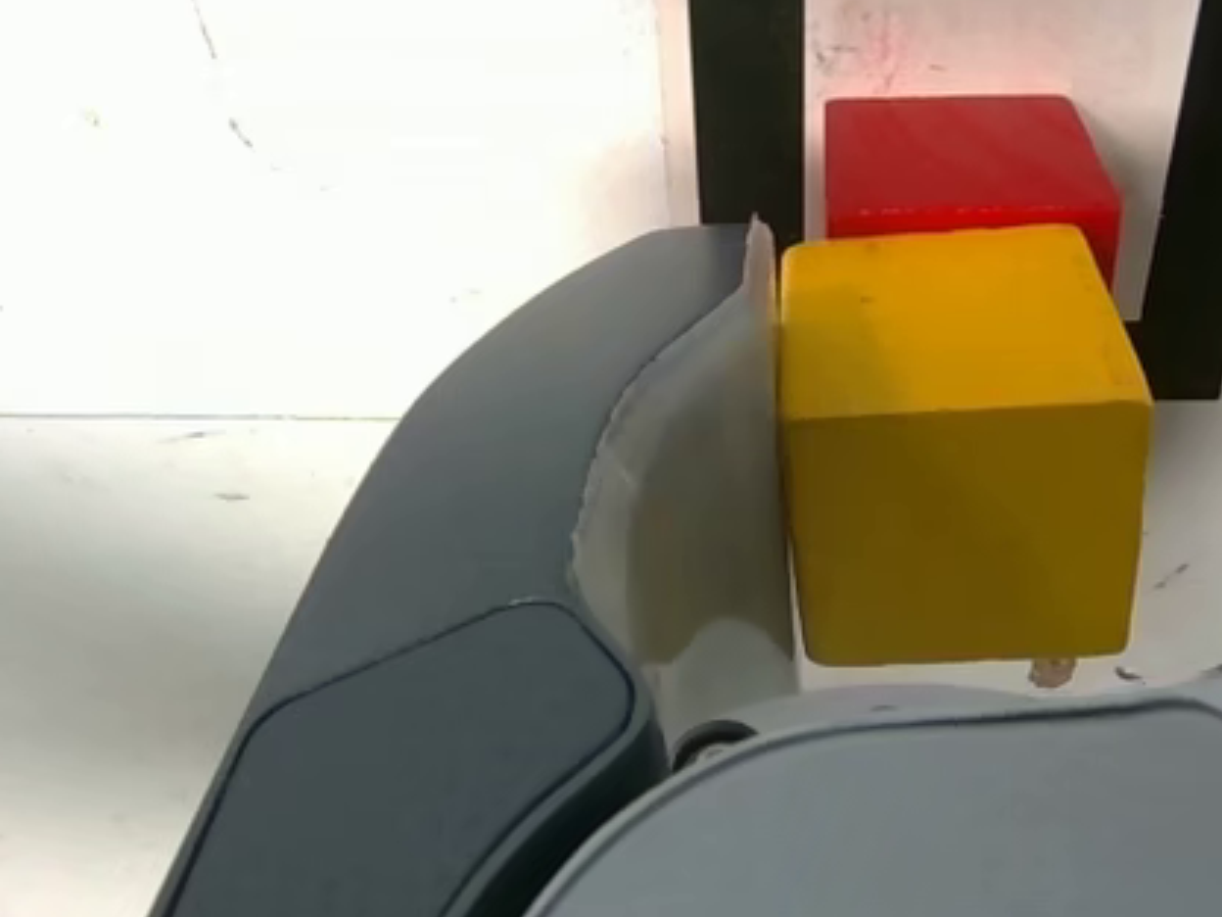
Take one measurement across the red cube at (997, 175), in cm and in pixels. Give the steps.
Real span ≈ 4.4 cm
Opposite edges: (823, 144), (1121, 197)
Span in the image = sqrt((1121 - 823)^2 + (197 - 144)^2) = 303 px
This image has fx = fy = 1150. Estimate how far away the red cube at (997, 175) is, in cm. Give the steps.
Depth = focal length * real span / span in the image = 1150 * 4.4 / 303 = 16.7 cm
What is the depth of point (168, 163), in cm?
19.6
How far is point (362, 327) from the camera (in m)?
0.213
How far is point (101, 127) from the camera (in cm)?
19.2
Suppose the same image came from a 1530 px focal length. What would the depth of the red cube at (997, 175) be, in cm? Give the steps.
Depth = focal length * real span / span in the image = 1530 * 4.4 / 303 = 22.2 cm
